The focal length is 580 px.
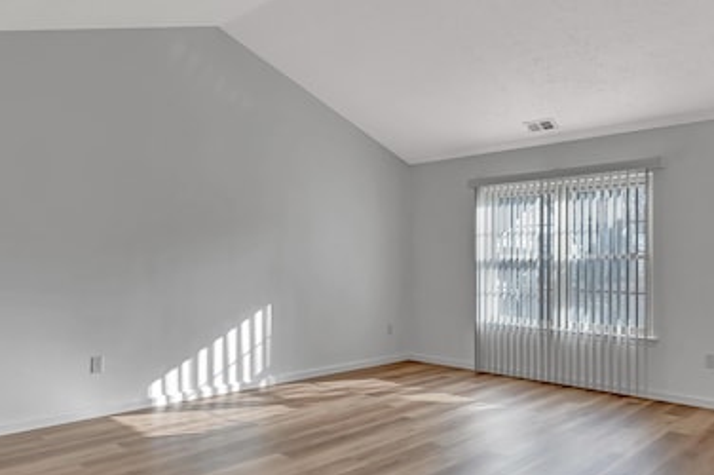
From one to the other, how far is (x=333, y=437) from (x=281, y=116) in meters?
3.30

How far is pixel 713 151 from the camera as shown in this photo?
4.82 metres

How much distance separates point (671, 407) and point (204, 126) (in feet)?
15.5

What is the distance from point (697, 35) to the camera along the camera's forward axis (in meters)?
3.93

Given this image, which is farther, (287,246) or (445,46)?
(287,246)

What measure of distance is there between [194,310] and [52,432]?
146cm

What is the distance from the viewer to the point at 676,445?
3.76 metres

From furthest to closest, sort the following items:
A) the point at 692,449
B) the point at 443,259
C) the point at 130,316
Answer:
the point at 443,259 > the point at 130,316 > the point at 692,449

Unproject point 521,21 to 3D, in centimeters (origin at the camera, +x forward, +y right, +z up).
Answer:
(421, 120, 156)

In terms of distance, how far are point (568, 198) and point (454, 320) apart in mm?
1951

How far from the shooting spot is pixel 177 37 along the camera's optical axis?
5071 mm

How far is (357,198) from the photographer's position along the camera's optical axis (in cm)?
662

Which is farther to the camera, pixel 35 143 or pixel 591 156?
pixel 591 156

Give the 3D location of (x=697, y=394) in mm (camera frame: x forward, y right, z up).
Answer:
(4816, 2898, -1333)

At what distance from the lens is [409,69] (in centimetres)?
522

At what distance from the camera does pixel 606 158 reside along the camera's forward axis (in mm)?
5470

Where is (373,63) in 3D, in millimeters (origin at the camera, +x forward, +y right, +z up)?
(5285, 152, 1577)

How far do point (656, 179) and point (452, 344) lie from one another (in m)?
2.84

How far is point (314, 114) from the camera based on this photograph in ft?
20.3

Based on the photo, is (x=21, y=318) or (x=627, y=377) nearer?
(x=21, y=318)

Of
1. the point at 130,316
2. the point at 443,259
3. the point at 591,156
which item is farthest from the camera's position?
the point at 443,259

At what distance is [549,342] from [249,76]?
396cm

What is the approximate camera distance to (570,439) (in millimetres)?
3889
